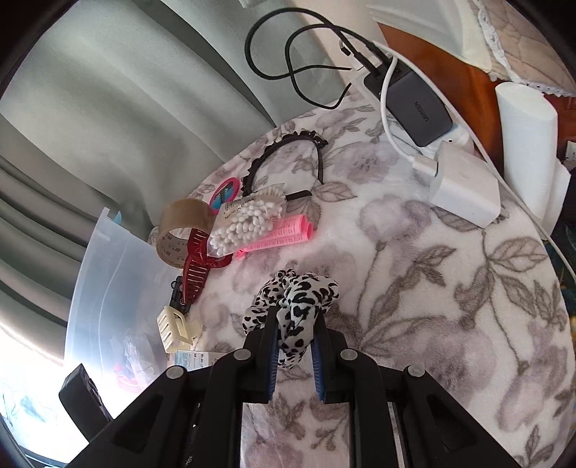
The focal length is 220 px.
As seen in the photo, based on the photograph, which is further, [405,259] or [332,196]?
[332,196]

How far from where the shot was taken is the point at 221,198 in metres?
0.341

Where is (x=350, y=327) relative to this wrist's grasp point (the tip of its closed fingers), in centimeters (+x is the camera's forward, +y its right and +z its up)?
(2.1, 4.2, -1.7)

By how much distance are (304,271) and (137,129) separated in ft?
1.182

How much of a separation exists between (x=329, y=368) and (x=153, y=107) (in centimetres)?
40.0

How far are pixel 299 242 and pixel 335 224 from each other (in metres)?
0.037

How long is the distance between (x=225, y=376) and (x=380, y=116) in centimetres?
29.0

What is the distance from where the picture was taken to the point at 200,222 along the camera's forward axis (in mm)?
255

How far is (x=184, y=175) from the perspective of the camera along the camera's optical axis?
0.382m

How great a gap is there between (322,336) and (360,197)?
0.143 meters

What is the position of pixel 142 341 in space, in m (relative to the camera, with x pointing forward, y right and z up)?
(0.250, -0.217, -0.128)

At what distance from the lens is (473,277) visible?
0.362ft

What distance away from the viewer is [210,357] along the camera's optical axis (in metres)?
0.186

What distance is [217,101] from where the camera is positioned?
0.816ft

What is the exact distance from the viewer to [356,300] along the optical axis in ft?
0.512

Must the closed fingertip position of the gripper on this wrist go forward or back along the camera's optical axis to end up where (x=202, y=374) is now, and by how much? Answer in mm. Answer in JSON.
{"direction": "back", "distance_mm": 64}

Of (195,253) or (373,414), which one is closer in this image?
(373,414)

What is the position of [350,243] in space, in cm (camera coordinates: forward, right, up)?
(17.9, 4.9, 0.8)

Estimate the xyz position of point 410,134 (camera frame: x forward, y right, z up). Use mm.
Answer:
(135, 92, 92)

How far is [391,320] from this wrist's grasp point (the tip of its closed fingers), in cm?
6.8

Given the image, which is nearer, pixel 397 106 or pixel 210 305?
pixel 397 106

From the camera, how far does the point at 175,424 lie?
0.040 metres

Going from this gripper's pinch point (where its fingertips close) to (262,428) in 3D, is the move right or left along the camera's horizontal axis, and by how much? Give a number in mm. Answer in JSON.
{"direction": "left", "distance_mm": 27}

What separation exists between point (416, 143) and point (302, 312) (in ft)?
0.512

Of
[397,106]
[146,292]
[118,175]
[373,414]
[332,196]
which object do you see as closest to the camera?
[373,414]

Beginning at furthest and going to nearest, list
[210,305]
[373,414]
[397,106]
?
1. [210,305]
2. [397,106]
3. [373,414]

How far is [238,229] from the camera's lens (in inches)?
7.35
